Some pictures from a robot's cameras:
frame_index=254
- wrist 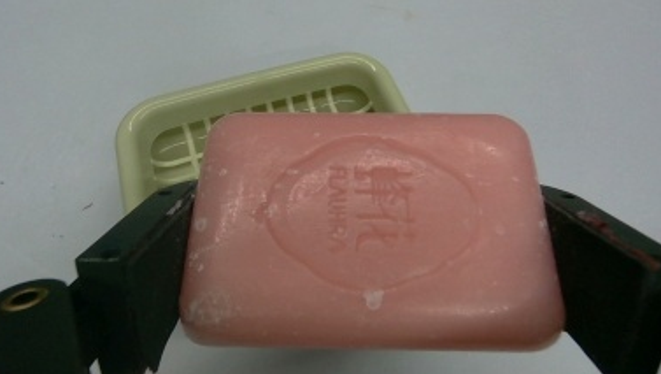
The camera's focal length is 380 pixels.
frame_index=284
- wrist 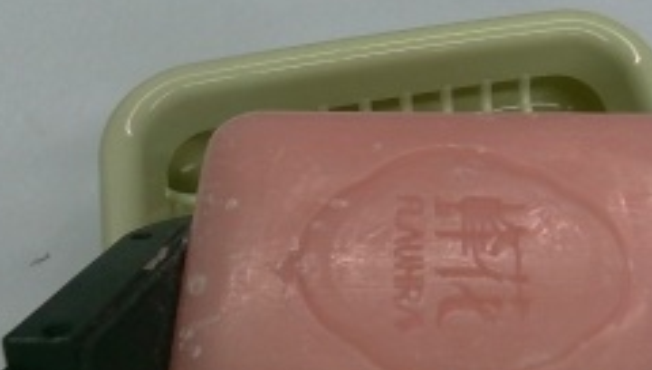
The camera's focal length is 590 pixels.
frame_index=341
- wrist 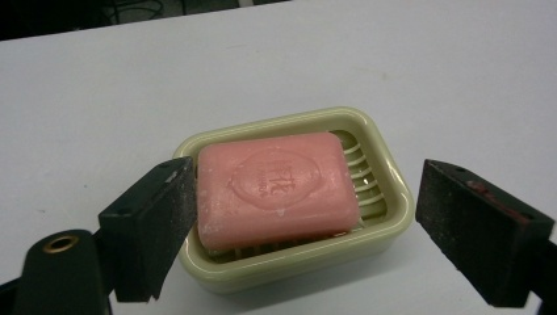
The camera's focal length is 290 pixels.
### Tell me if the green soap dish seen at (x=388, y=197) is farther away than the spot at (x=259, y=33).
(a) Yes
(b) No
b

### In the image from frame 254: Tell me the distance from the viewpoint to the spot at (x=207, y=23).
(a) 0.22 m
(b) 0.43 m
a

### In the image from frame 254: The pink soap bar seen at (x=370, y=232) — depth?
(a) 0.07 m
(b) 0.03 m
a

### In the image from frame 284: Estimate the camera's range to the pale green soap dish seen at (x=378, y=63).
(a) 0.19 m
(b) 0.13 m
b

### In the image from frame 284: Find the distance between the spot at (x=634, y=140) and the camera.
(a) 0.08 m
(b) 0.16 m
a

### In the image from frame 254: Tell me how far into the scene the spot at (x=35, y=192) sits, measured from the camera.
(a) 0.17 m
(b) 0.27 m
a

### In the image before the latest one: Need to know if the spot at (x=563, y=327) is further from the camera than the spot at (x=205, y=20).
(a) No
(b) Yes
a

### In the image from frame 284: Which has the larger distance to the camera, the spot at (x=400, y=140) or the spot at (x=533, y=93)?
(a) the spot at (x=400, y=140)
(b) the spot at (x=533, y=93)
b

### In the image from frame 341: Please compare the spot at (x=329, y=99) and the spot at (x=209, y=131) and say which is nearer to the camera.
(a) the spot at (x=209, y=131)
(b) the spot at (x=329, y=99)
a

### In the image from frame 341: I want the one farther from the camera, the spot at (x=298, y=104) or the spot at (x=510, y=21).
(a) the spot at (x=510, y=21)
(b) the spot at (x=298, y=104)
a

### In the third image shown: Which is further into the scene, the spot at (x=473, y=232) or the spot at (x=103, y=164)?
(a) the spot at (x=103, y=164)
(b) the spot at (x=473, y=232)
a

